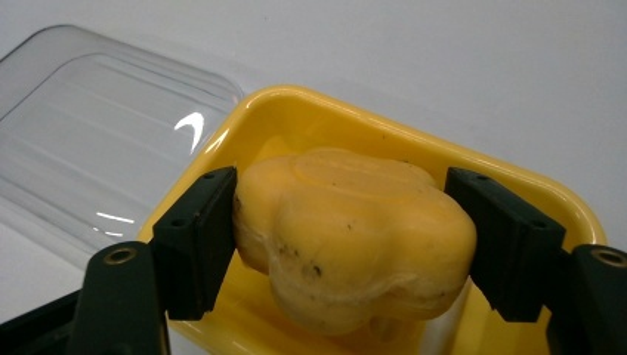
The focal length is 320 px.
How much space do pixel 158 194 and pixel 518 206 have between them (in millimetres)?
139

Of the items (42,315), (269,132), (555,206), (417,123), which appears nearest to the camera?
(42,315)

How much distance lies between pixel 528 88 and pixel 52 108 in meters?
0.256

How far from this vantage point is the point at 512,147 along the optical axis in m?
0.152

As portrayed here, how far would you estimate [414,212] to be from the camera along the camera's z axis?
0.069m

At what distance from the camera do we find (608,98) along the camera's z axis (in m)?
0.163

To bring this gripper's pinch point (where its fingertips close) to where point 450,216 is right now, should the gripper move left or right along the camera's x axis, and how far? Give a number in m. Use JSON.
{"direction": "right", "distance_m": 0.022}

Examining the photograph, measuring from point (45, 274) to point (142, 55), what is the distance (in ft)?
0.417

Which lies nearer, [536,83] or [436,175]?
[436,175]

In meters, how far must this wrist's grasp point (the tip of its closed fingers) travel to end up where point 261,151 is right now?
0.042

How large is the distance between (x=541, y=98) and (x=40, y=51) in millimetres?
289

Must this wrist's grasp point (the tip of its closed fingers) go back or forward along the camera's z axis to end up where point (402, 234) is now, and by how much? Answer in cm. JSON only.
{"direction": "back", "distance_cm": 4.6}

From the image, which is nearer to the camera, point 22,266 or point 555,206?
point 555,206

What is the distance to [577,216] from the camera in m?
0.097

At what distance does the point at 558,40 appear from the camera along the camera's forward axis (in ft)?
0.601

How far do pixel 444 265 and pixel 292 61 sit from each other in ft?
0.487

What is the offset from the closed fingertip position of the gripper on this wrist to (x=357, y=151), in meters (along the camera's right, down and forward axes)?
(0.009, -0.019, 0.014)

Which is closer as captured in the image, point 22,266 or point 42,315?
point 42,315

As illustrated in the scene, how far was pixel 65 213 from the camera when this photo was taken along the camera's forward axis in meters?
0.144

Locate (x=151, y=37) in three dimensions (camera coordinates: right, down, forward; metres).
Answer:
(-0.099, -0.087, 0.197)

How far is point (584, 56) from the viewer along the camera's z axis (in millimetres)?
177

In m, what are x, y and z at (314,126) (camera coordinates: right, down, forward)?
(0.001, -0.021, 0.129)

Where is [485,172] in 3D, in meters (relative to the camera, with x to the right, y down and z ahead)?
(0.056, -0.002, 0.103)

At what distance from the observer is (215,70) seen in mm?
182

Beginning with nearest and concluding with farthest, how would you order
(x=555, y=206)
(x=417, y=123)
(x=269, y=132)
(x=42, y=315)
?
(x=42, y=315) < (x=555, y=206) < (x=269, y=132) < (x=417, y=123)

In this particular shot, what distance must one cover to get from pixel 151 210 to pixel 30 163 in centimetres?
7.3

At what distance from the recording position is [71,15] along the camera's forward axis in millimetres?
210
